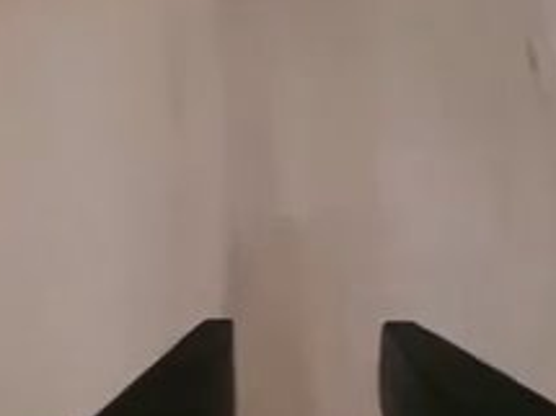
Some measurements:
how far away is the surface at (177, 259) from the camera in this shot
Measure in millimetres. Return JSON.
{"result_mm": 239}
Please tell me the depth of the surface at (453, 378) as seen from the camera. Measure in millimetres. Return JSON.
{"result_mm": 87}
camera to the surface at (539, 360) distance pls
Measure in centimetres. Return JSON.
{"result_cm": 20.8}
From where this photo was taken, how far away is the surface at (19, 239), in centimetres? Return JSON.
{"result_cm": 25.3}
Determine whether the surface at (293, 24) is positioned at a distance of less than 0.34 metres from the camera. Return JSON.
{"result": true}
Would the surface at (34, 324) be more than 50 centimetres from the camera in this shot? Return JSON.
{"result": false}
